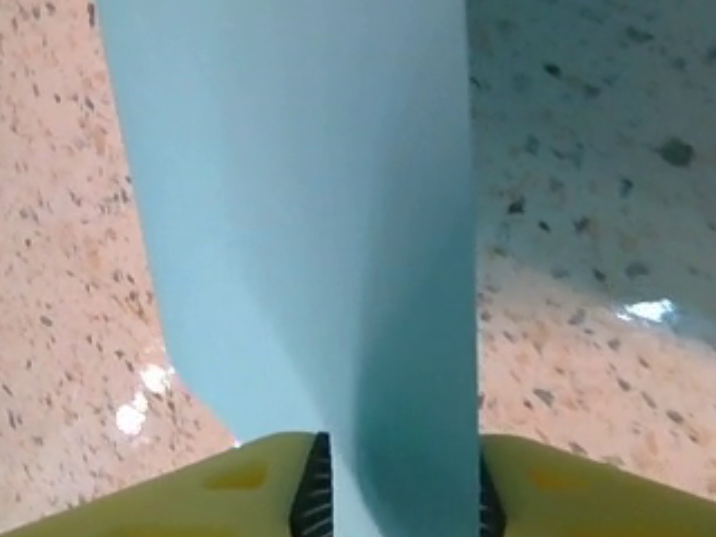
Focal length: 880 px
Q1. What's the sideways correction so the jaws line up with the paper located at column 267, row 10? Report lengths in cm. Format: JSON Count left as positive.
A1. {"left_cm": 1.4}

Q2. depth of the paper located at column 267, row 10
Report lengths in cm. Format: JSON
A2. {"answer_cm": 9.5}

